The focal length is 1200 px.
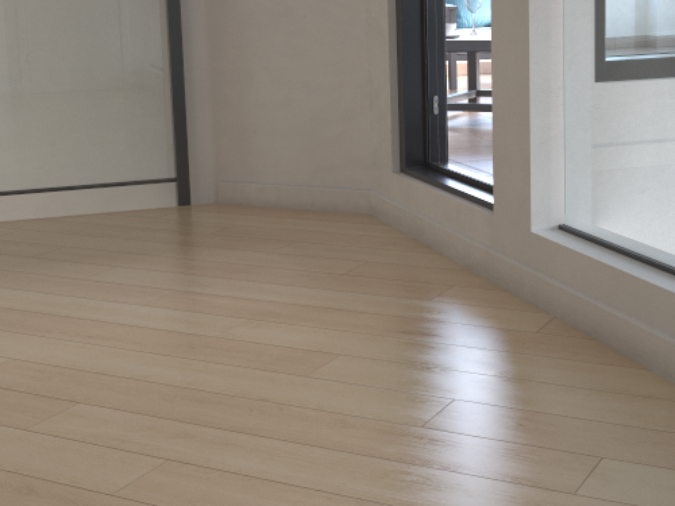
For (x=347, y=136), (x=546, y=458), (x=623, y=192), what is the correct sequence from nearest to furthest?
1. (x=546, y=458)
2. (x=623, y=192)
3. (x=347, y=136)

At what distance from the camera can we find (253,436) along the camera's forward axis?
2472 millimetres

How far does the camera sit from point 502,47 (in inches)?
134

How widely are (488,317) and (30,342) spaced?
1.22 m

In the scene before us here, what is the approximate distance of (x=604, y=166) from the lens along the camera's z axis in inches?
123

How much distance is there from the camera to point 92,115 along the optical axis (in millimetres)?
4838

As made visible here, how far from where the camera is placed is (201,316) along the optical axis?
11.0 ft

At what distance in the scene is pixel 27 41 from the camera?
15.4 feet

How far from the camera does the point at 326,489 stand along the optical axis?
7.27ft

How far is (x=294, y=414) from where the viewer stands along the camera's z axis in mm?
2585

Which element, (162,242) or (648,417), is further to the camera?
(162,242)

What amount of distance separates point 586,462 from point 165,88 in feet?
10.5

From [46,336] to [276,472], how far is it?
1.14 metres

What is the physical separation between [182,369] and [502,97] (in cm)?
124

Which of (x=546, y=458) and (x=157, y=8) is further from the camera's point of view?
(x=157, y=8)

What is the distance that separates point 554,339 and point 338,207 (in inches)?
72.0

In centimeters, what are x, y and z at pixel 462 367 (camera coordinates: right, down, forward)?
(29, 27, 286)

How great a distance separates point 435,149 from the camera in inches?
173

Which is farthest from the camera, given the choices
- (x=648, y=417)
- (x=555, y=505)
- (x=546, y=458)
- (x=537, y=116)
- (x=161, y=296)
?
(x=161, y=296)

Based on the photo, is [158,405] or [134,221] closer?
[158,405]

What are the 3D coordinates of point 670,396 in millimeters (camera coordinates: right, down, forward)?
(714, 305, 2640)

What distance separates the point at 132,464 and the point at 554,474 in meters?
0.80

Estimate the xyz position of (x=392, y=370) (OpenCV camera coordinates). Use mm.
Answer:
(128, 275, 2855)
